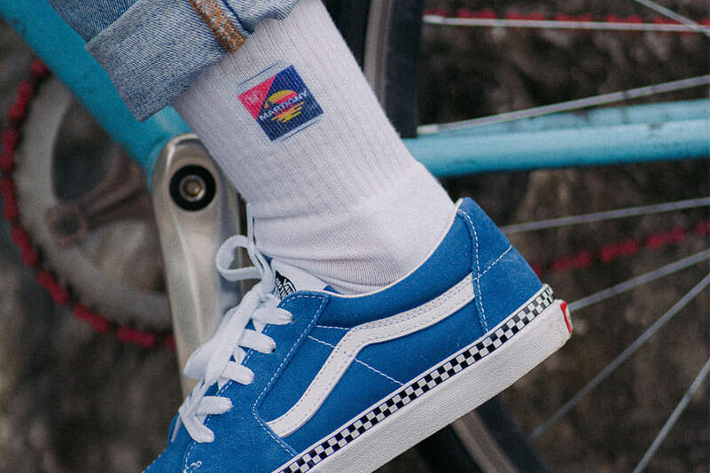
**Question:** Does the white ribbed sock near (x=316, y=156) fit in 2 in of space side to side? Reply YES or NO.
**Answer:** NO.

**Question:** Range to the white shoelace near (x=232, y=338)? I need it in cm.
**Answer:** 60.5

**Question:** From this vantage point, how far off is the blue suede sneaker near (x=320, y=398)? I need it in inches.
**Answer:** 23.2

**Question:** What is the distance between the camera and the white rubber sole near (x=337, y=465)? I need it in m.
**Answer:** 0.594

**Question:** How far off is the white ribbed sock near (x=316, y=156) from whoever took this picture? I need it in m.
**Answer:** 0.551

